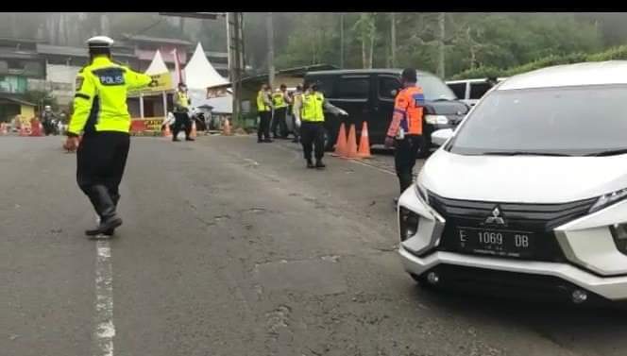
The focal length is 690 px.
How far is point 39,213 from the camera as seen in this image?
26.6ft

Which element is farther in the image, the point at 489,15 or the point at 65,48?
the point at 65,48

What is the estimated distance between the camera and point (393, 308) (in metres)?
4.94

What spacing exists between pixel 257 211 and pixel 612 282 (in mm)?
4969

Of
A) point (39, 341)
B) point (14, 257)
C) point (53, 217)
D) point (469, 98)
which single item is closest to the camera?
point (39, 341)

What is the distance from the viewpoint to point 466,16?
5266 centimetres

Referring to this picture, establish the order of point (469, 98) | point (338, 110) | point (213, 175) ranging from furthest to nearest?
point (469, 98) → point (338, 110) → point (213, 175)

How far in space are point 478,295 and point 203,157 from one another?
1129 cm

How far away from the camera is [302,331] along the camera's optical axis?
14.7ft

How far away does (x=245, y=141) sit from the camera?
2159 cm

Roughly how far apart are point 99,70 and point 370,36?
4416 cm

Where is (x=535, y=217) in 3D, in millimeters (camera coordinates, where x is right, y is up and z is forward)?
(1351, -241, 4176)

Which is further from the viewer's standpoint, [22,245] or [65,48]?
[65,48]

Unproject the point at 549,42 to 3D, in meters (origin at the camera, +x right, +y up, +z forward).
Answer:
(18.71, 10.72, 54.56)

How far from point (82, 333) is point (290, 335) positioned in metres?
1.32

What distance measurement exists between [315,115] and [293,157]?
2820 millimetres

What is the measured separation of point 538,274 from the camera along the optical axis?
4.16 metres

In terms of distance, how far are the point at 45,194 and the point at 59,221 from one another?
2.07 meters

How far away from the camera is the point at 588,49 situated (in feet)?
168

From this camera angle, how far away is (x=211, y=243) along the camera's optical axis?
22.2ft

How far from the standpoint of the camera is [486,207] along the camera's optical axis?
4348 mm

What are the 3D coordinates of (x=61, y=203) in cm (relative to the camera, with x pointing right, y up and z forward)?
(-323, -33, 881)

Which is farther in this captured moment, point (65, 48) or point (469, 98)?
point (65, 48)
